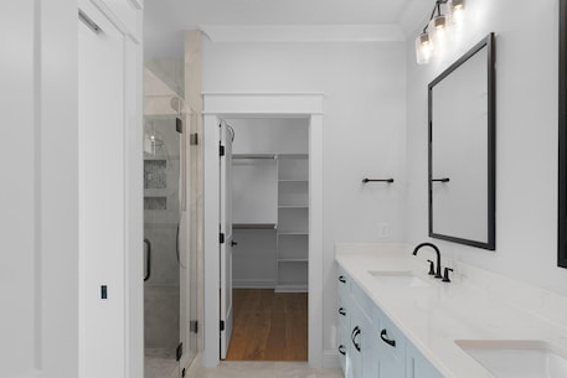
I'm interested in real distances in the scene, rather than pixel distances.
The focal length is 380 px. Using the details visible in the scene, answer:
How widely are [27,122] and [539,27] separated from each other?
175 centimetres

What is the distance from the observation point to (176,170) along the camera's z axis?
8.36 feet

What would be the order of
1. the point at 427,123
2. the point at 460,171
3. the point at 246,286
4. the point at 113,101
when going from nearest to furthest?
the point at 113,101
the point at 460,171
the point at 427,123
the point at 246,286

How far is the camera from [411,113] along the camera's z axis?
9.81 ft

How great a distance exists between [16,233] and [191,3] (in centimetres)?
248

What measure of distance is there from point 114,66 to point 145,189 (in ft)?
2.78

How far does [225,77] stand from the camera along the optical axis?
309 cm

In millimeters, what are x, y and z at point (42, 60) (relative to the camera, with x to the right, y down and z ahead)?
(-472, -251, 758)

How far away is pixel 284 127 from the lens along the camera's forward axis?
5.74m

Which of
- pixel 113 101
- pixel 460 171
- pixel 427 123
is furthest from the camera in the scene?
pixel 427 123

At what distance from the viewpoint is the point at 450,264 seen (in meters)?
2.16

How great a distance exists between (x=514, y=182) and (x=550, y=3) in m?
0.69

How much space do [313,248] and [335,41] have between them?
1.67 meters

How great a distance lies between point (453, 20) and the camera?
214 centimetres

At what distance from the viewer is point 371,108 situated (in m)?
3.10

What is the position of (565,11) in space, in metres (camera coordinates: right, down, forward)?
(0.97, -0.61, 1.34)

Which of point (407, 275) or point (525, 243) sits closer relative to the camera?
point (525, 243)

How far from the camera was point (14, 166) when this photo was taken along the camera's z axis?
0.68 meters

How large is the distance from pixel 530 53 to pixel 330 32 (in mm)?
1789

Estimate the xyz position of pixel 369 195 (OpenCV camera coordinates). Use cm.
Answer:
(70, 6, 306)

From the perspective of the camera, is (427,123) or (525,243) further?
(427,123)

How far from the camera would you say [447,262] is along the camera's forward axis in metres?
2.22

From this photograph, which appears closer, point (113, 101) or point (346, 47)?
point (113, 101)
